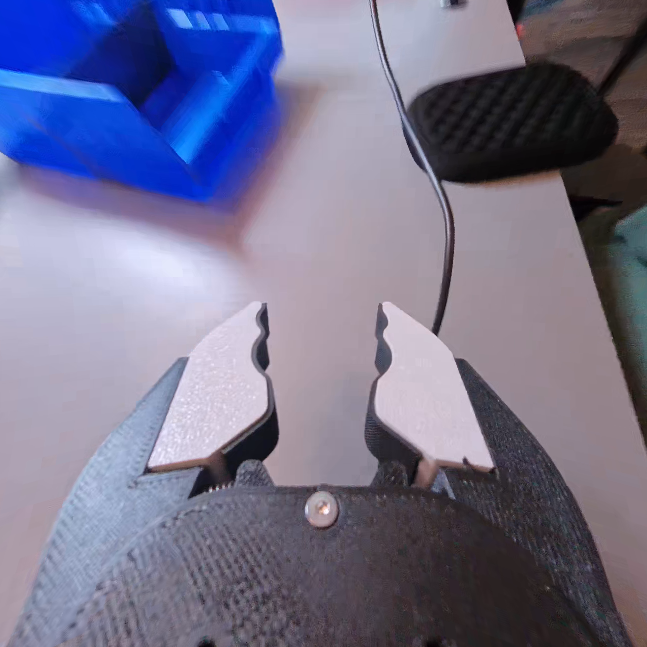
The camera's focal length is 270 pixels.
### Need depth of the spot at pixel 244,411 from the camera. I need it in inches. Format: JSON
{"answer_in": 2.9}

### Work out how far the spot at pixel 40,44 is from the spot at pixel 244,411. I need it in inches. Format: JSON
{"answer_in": 20.8}

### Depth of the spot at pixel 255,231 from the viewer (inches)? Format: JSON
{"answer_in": 9.9}

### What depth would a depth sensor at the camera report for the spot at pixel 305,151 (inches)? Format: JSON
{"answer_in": 11.2}

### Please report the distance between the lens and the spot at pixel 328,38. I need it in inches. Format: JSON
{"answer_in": 13.9}

